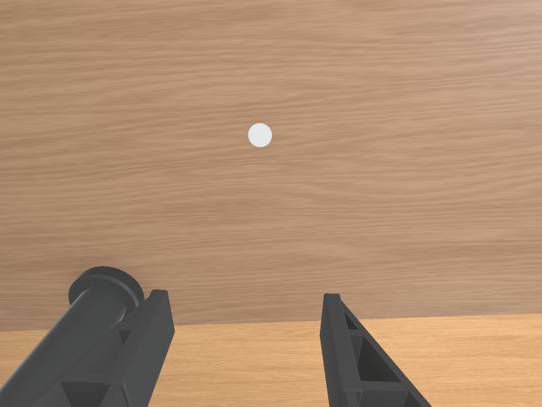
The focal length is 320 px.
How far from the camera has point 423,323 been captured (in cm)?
120.7

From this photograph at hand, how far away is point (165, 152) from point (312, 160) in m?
0.157

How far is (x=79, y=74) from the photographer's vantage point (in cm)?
31.0

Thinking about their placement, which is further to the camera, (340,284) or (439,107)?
(340,284)

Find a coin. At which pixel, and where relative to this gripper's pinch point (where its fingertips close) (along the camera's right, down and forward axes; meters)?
[260, 135], offset (-0.003, -0.108, 0.219)

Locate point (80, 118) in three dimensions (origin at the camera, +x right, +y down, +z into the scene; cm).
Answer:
(-19.7, -8.8, 32.7)

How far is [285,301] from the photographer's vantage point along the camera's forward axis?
0.416m

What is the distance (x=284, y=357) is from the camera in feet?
4.253

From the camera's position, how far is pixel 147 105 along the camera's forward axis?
320mm

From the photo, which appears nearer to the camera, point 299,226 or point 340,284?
point 299,226

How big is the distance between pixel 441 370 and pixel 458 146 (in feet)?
4.364

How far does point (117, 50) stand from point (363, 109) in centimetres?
24.5

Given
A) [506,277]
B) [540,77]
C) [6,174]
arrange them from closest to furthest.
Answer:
[540,77]
[6,174]
[506,277]

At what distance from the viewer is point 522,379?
1313 mm

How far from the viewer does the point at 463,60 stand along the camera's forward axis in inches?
11.69

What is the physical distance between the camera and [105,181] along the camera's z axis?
1.162 feet

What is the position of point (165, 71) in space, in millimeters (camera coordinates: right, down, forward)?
(-103, -129, 307)

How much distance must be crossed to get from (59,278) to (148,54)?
0.307m
